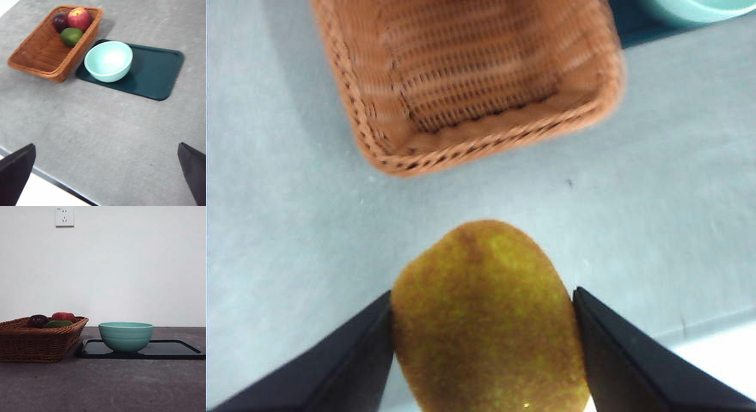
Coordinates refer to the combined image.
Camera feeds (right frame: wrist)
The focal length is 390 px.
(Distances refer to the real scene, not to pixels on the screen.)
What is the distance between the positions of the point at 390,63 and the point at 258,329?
0.258 meters

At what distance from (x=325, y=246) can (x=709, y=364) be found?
1.156ft

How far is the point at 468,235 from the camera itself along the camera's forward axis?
0.113 meters

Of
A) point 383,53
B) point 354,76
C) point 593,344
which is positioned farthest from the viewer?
point 383,53

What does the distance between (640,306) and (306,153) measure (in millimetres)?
321

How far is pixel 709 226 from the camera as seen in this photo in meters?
0.344

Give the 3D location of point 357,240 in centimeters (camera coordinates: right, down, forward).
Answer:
(-11.4, 3.0, 34.2)

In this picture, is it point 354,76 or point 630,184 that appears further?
point 630,184

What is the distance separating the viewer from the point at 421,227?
1.123 feet

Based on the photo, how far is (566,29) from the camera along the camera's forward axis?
0.982 feet

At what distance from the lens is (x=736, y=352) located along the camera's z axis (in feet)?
1.133

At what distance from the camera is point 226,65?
1.111 ft

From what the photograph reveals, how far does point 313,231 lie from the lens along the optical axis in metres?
0.342

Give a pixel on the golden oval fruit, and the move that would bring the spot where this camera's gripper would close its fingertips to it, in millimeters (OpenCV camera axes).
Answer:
(489, 322), offset (0, 1, -21)

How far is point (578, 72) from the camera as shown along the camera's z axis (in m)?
0.302

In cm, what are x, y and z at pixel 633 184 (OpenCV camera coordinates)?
(12.8, -1.9, 34.4)

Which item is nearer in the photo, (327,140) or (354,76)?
(354,76)

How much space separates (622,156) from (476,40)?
16.1cm
